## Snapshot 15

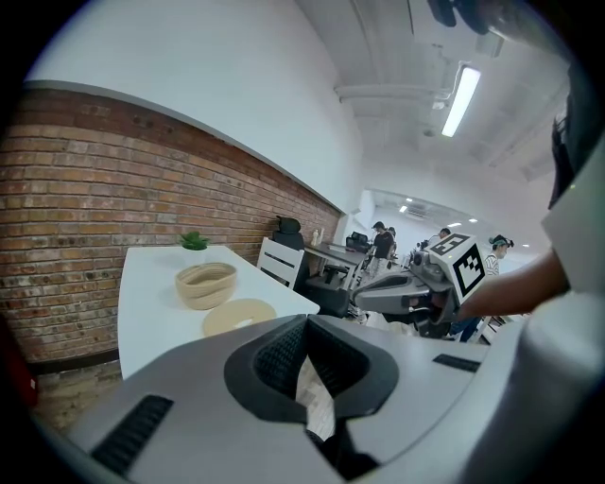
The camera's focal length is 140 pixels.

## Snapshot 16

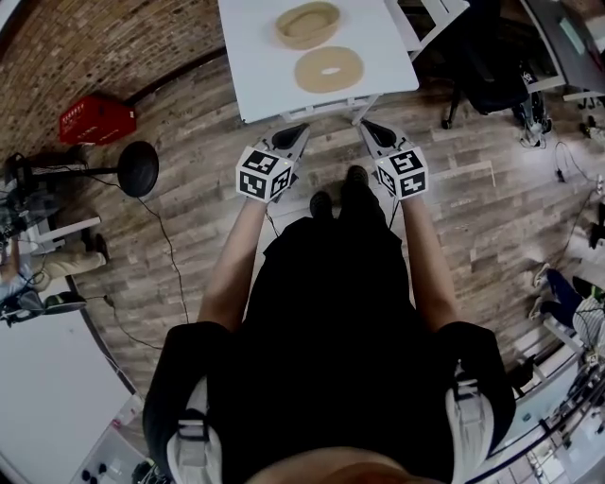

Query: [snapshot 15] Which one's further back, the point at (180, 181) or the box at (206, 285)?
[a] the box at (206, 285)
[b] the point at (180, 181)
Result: [b]
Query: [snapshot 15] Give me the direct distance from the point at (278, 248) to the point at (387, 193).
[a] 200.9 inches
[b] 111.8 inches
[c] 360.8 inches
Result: [b]
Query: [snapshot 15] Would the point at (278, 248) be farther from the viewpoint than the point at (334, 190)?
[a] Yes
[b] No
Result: [b]
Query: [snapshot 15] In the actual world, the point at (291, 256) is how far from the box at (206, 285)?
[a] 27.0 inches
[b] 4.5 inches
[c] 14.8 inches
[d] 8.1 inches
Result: [a]
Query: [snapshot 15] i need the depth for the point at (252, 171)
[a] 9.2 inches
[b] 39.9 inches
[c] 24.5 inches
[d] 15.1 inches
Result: [b]
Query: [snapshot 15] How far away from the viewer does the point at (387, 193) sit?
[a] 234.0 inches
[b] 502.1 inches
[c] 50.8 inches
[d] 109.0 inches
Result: [d]
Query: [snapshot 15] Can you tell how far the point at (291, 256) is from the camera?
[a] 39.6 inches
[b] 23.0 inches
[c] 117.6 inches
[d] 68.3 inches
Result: [a]
